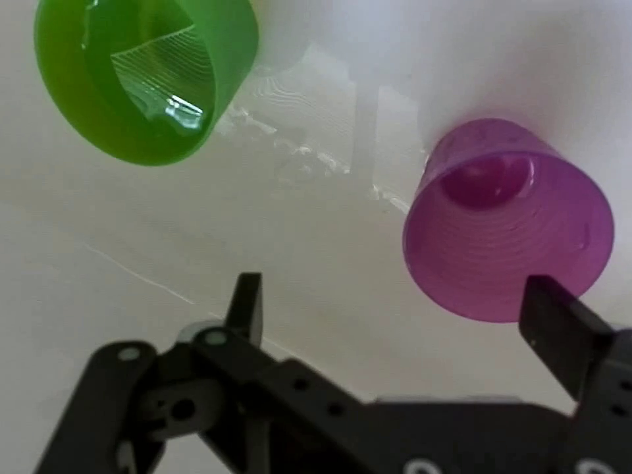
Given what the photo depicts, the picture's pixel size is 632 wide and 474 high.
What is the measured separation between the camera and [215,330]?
11.6 centimetres

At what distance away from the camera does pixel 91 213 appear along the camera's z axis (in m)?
0.333

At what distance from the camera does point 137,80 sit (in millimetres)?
231

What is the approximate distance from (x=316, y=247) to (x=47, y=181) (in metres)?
0.193

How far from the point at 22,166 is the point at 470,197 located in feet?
0.972

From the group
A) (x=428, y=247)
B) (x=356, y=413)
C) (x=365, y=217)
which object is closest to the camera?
(x=356, y=413)

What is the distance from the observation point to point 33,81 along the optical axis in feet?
0.975

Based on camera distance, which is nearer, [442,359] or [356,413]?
[356,413]

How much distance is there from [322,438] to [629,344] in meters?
0.081

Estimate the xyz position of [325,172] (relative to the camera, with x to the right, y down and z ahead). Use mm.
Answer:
(5, -38, 286)

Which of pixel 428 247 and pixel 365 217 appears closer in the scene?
pixel 428 247

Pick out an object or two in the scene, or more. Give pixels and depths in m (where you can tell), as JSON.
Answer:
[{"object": "purple cup", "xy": [486, 263]}, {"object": "green cup", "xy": [144, 79], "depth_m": 0.234}]

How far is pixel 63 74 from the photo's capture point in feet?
0.639

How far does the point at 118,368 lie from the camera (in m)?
0.100

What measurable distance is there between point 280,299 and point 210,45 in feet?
0.659

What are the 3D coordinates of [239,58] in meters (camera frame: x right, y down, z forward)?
(-0.034, -0.079, 0.213)

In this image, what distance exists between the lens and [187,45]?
0.247 meters

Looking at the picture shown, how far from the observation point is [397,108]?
260 mm
